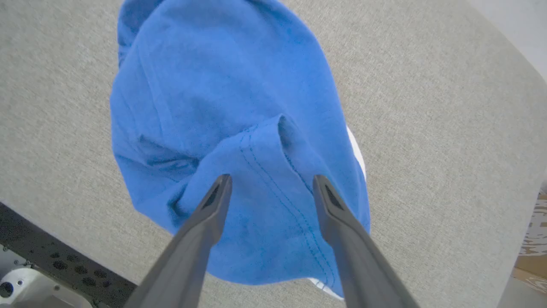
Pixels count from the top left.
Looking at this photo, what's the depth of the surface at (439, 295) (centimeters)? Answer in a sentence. Relative to the camera, the surface at (439, 295) sits at a depth of 21.3 cm.
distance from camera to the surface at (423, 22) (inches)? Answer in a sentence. The estimated depth of the surface at (423, 22) from the camera is 8.9 in.
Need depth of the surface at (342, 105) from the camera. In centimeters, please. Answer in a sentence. The range from the camera to the surface at (342, 105) is 19.3 cm.
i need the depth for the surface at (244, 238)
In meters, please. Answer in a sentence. The z-distance from the camera to the surface at (244, 238) is 0.126 m.
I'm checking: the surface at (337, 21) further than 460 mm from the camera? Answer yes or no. no
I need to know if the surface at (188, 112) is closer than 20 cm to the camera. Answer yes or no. yes
